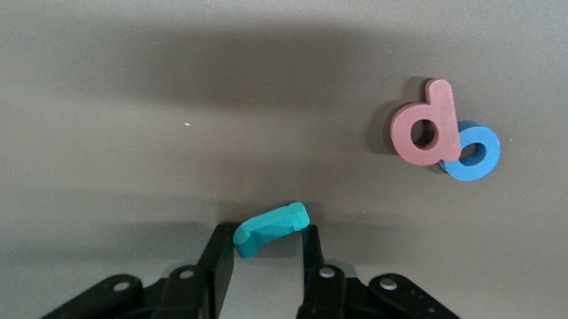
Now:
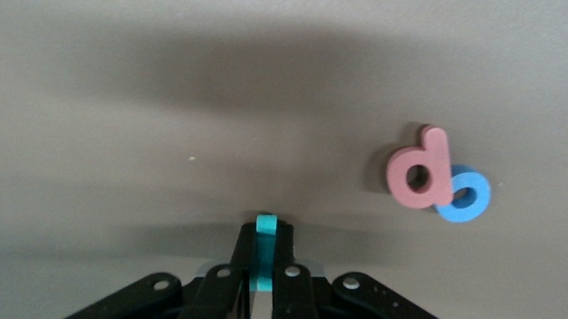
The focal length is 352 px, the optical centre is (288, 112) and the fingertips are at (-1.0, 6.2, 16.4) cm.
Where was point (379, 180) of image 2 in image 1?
[383, 141]
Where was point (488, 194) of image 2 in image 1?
[498, 149]
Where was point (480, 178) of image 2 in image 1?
[489, 132]
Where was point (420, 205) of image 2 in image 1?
[427, 162]
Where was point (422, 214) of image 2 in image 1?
[429, 175]
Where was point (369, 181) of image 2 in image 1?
[372, 143]
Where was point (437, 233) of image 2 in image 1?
[446, 200]
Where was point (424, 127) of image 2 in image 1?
[428, 80]
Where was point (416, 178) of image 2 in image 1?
[422, 136]
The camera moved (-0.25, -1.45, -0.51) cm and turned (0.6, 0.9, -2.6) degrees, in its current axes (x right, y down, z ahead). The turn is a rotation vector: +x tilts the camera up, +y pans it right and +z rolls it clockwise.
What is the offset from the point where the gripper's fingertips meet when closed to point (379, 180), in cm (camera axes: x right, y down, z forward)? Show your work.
In image 1: (383, 141)
Lens distortion: small
With the camera's turn undone = (383, 141) rotated by (-0.6, -0.9, 2.6) degrees = (376, 149)
Parallax in y = 149 - 180 = -31 px
Pixels from centre = 149 - 112 = 37 px
Depth = (focal length * move down - pixels from centre * move ahead) / parallax = (352 * (-1.45) - 37 * (-0.51)) / (-31) = (-510.4 - (-18.87)) / (-31) = -491.53 / (-31) = 15.9 cm
Right of the camera = (x - centre x) * depth / focal length = (379 - 288) * 15.9 / 352 = 4.1 cm
Down from the camera = (y - centre y) * depth / focal length = (180 - 112) * 15.9 / 352 = 3.1 cm
Offset = (right, down, depth) - fingertips = (4.1, 3.1, 15.9) - (-1.0, 6.2, 16.4) = (5.1, -3.1, -0.5) cm
Between the fingers? no
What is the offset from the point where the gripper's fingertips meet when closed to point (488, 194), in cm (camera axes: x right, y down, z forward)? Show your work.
In image 1: (498, 149)
Lens distortion: small
With the camera's turn undone = (498, 149) rotated by (-0.6, -0.9, 2.6) degrees = (489, 162)
Parallax in y = 162 - 194 = -32 px
Pixels from centre = 162 - 112 = 50 px
Depth = (focal length * move down - pixels from centre * move ahead) / parallax = (352 * (-1.45) - 50 * (-0.51)) / (-32) = (-510.4 - (-25.5)) / (-32) = -484.9 / (-32) = 15.2 cm
Right of the camera = (x - centre x) * depth / focal length = (488 - 288) * 15.2 / 352 = 8.6 cm
Down from the camera = (y - centre y) * depth / focal length = (194 - 112) * 15.2 / 352 = 3.5 cm
Offset = (right, down, depth) - fingertips = (8.6, 3.5, 15.2) - (-1.0, 6.2, 16.4) = (9.6, -2.7, -1.2) cm
Between the fingers? no
